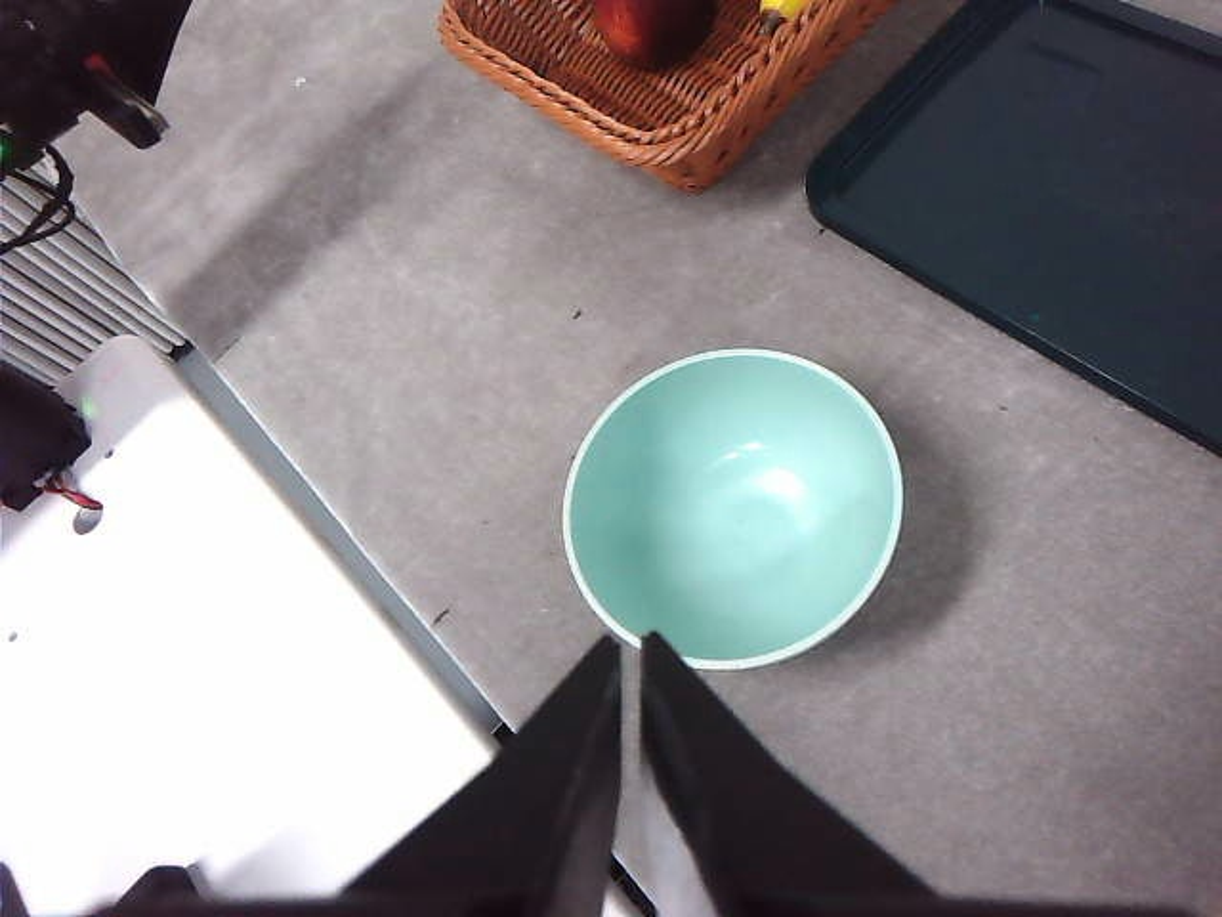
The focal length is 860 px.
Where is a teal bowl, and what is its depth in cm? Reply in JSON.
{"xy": [736, 501], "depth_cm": 35.8}
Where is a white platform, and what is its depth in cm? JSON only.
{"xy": [193, 652], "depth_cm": 40.9}
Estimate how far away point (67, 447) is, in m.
0.479
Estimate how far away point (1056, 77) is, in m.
0.390
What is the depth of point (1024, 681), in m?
0.299
